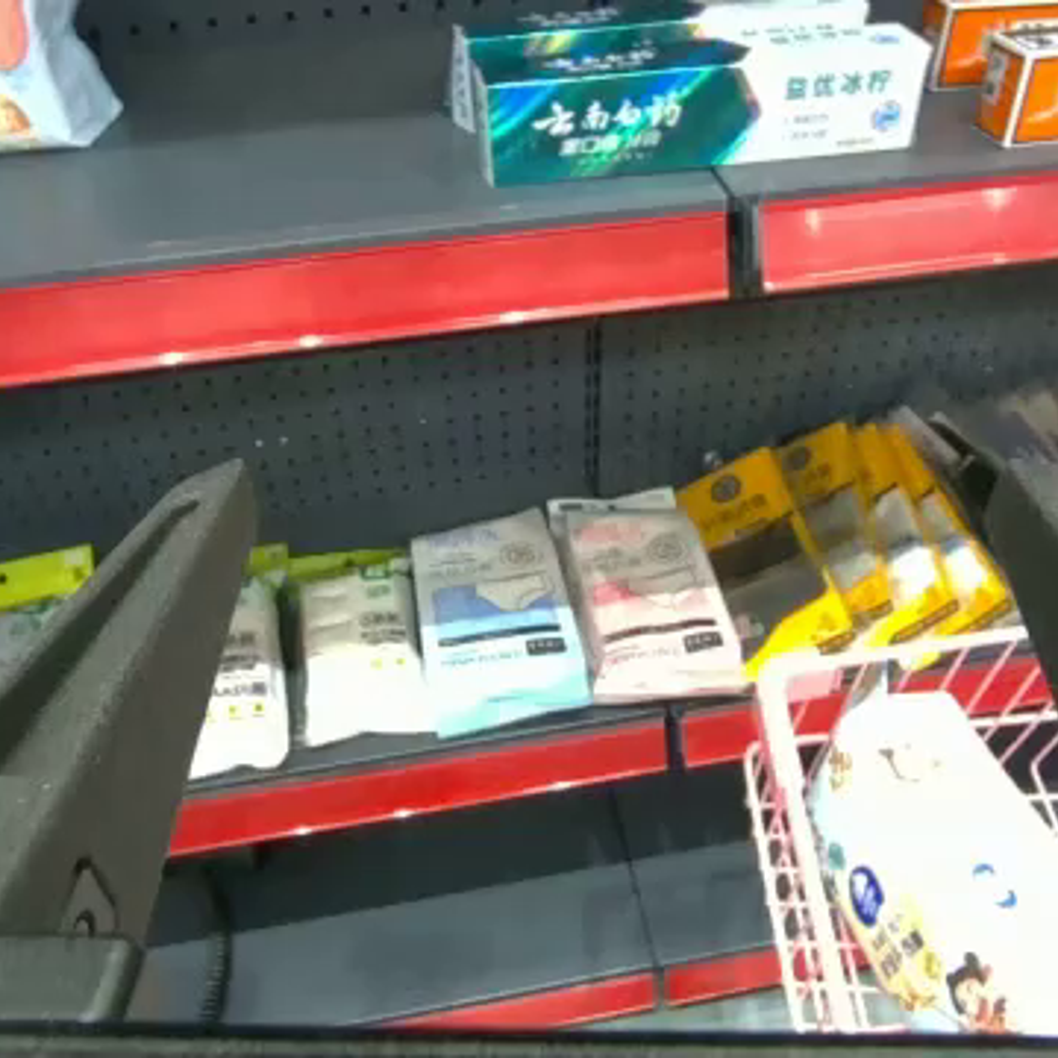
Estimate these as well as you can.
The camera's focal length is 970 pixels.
the light blue printed pack seen at x=504, y=656, width
Report lengths in meters. Answer in JSON.
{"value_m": 0.114}

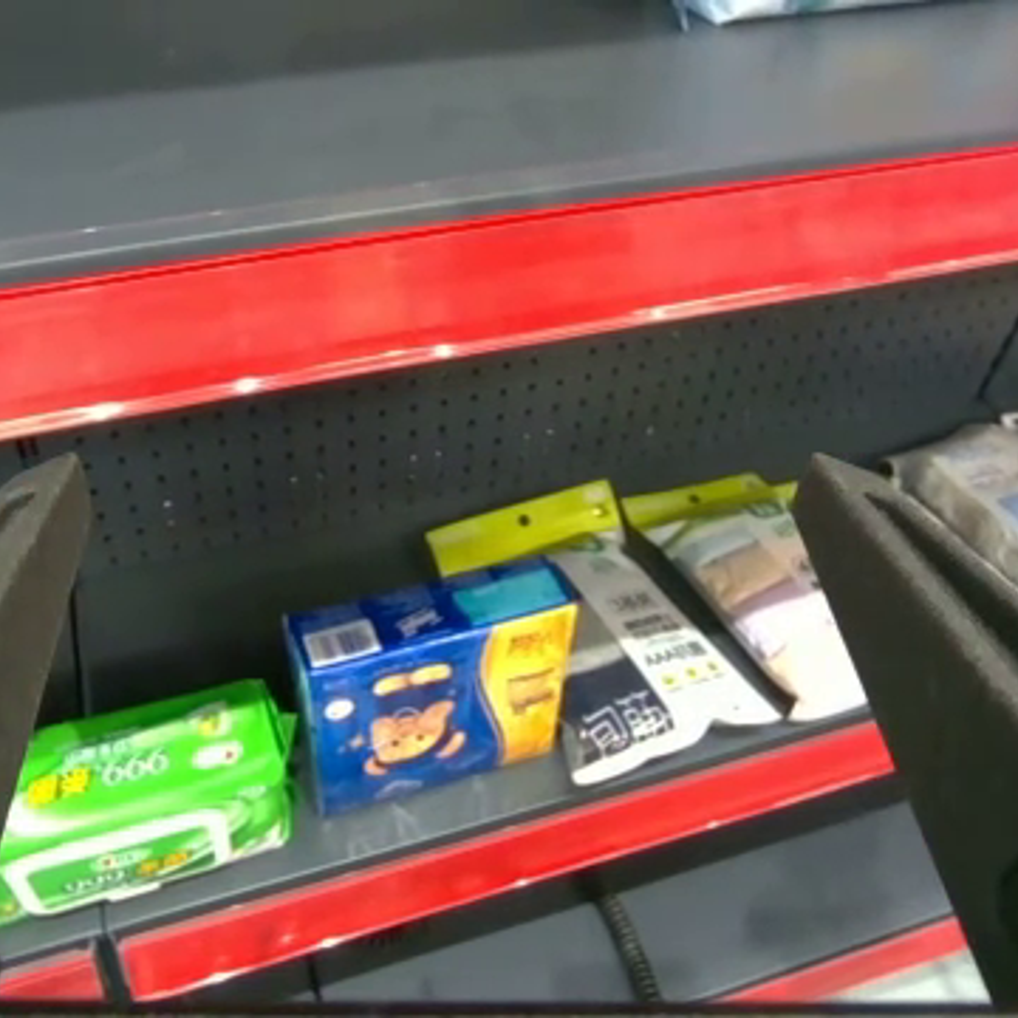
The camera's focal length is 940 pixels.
the blue box seen at x=425, y=663, width
Report lengths in meters. Answer in JSON.
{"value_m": 0.158}

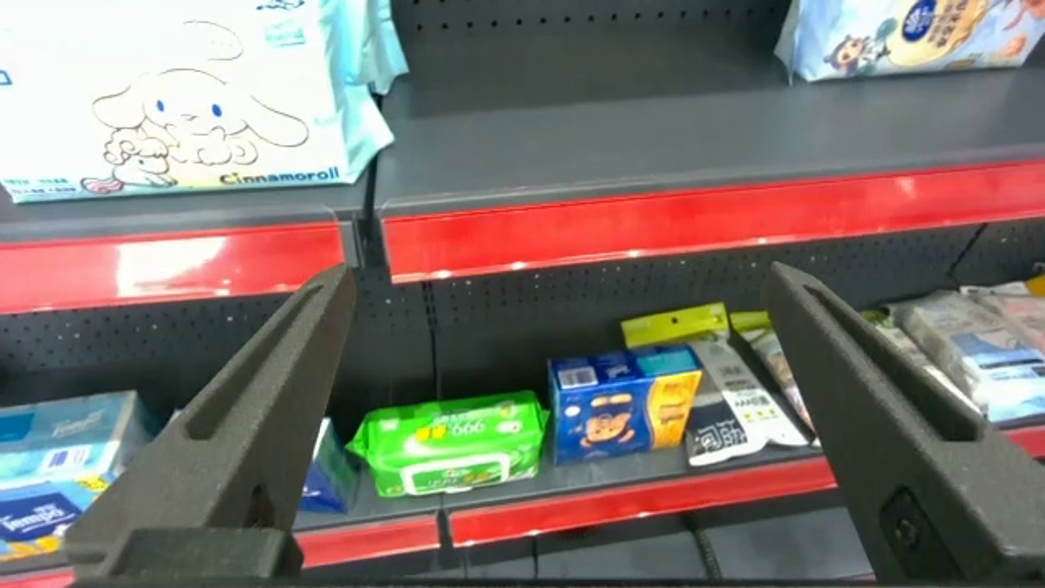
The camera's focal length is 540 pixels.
the green wipes pack seen at x=451, y=446, width
Report lengths in meters. Answer in JSON.
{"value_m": 0.099}

